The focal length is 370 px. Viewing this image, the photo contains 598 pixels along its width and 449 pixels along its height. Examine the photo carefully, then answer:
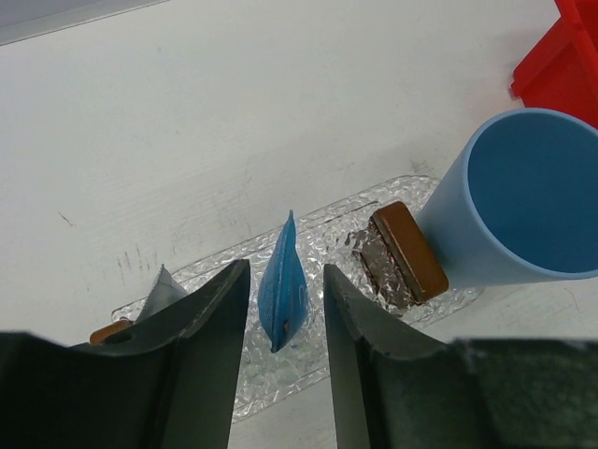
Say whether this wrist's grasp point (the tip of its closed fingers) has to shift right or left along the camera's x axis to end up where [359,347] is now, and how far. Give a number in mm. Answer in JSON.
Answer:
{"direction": "right", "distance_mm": 17}

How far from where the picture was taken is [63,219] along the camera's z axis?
0.289m

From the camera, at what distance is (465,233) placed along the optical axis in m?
0.176

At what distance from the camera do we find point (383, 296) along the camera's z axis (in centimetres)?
22.0

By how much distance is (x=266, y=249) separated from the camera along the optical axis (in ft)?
0.949

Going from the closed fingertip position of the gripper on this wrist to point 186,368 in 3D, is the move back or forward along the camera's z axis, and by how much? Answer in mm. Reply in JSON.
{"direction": "back", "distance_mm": 81}

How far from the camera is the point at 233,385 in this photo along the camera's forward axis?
0.117 meters

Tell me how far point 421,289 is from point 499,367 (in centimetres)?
17.9

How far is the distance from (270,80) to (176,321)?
29.8 cm

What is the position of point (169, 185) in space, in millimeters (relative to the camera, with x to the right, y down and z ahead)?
(-105, -35, 302)

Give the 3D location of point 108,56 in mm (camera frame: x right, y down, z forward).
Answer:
(-175, -159, 337)

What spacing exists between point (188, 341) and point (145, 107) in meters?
0.304

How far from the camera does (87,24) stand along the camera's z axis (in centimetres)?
34.7

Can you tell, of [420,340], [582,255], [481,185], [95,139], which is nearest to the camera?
[420,340]

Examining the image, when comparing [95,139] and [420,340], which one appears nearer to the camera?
[420,340]

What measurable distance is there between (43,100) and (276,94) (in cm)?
20.5

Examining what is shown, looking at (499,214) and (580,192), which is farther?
(499,214)

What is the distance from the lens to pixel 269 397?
258 mm

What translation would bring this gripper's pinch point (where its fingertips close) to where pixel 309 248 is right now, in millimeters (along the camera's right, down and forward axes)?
(15, -2, 141)

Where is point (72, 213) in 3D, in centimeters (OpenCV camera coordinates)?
(-17.9, -1.2, 29.1)

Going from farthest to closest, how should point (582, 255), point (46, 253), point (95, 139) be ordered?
point (95, 139)
point (46, 253)
point (582, 255)

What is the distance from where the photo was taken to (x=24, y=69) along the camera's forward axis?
32.8 centimetres

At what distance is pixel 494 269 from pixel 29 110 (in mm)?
378

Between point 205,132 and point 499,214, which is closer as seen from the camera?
point 499,214

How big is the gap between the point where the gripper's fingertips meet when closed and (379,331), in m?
0.072

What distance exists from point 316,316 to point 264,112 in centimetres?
18.2

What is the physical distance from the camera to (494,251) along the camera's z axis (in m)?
0.163
